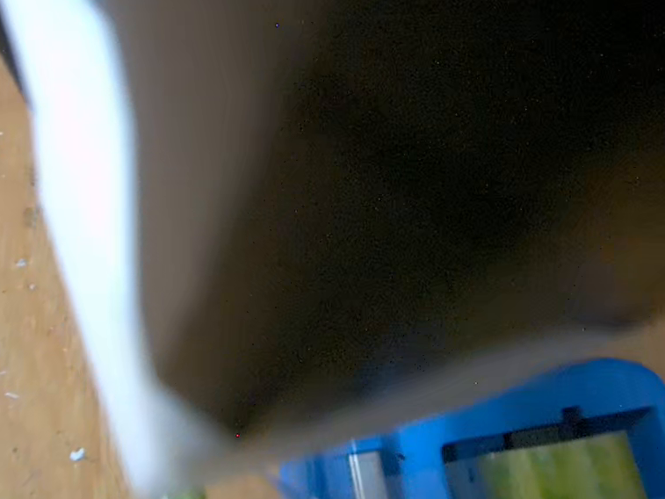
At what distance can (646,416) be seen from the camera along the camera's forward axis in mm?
194

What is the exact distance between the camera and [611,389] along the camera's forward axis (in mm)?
194

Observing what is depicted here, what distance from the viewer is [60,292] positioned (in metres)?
0.186

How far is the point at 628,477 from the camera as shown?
0.553 feet

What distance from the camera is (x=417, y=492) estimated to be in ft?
0.567

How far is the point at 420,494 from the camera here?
173mm

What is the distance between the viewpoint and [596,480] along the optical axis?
16.7 centimetres
